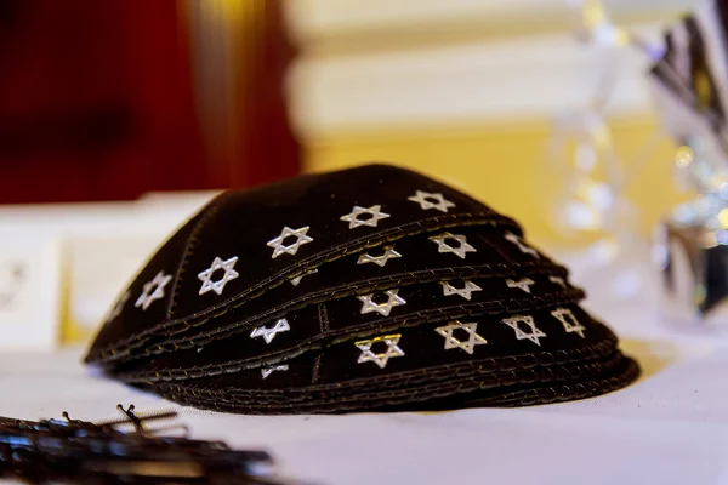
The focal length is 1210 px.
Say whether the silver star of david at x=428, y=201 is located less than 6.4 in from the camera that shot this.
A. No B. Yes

A

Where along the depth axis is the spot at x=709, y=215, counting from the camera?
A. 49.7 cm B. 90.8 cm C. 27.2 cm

A

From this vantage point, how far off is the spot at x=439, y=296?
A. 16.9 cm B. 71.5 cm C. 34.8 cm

C

